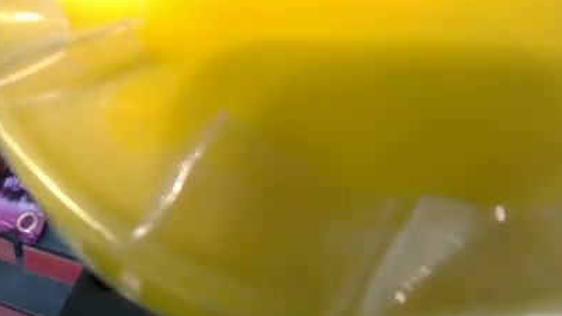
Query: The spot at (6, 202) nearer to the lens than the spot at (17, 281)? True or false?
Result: True.
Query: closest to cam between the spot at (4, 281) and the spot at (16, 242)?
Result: The spot at (16, 242).
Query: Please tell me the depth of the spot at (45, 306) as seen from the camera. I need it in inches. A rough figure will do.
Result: Around 37 inches.
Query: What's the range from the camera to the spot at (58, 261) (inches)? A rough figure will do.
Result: Around 25 inches.
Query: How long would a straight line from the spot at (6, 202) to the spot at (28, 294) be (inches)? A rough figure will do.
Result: Around 16 inches.
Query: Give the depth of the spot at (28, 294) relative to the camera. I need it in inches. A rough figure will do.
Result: Around 38 inches.
